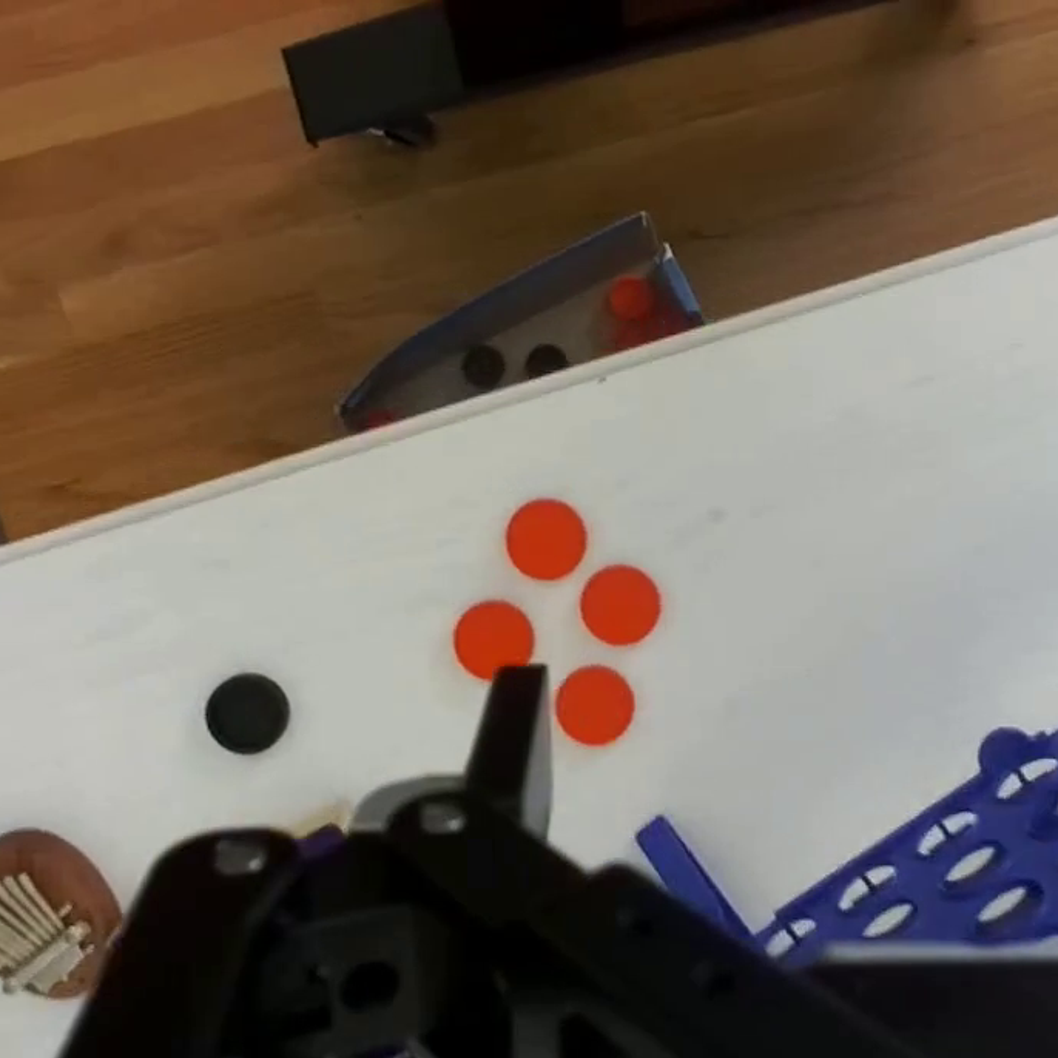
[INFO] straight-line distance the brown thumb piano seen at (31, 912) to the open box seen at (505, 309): 52.4 cm.
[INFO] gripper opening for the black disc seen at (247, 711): 3.5 cm.
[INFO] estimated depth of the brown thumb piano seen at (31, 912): 44.7 cm.
